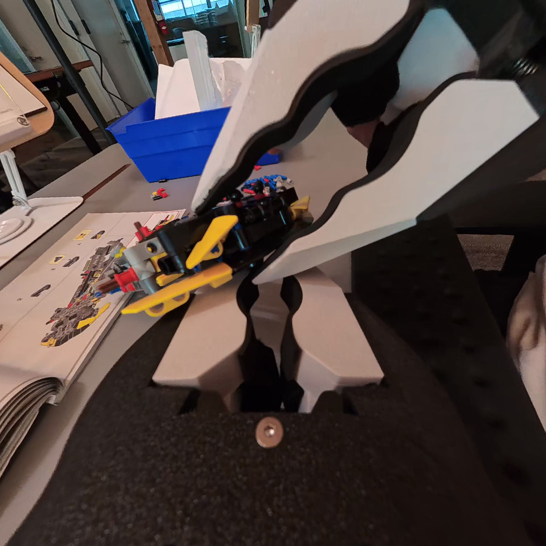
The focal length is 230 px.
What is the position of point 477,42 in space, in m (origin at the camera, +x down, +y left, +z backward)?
(-0.074, -0.065, -0.073)

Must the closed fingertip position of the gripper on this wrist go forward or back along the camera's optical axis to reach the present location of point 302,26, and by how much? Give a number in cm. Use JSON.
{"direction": "back", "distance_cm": 8.5}

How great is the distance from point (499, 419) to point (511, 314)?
0.134 m

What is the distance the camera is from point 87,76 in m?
3.688

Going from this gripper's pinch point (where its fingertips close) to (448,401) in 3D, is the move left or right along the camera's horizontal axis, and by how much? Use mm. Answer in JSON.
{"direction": "right", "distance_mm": 45}

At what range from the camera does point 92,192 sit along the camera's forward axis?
46.7 centimetres

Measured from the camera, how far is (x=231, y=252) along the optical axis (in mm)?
92

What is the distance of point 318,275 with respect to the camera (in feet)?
0.350

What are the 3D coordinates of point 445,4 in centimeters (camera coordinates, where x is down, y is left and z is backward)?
(-8.6, -5.5, -7.3)

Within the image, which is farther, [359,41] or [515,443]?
[515,443]

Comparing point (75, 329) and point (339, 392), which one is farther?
point (75, 329)

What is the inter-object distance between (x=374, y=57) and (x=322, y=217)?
5.0 cm

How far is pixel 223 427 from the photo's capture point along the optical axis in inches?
1.98

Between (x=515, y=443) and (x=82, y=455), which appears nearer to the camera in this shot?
(x=82, y=455)

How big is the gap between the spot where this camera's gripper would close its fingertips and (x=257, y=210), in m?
0.055

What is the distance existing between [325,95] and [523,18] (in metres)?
0.052

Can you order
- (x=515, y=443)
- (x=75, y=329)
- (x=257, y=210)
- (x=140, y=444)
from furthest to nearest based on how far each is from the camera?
(x=75, y=329) → (x=515, y=443) → (x=257, y=210) → (x=140, y=444)

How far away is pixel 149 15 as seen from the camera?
2.973 m

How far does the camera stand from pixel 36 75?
132.9 cm

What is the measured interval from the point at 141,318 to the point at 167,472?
226 millimetres

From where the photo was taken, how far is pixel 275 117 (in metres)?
0.075

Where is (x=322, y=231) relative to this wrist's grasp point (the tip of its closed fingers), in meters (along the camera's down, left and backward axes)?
(0.000, -0.018, 0.072)

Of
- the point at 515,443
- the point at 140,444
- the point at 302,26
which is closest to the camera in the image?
the point at 140,444

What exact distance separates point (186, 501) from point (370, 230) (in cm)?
8.3

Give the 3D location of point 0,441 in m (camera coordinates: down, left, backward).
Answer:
(0.115, 0.186, -0.157)

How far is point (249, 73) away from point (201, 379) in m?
0.096

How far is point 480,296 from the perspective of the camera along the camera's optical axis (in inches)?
7.02
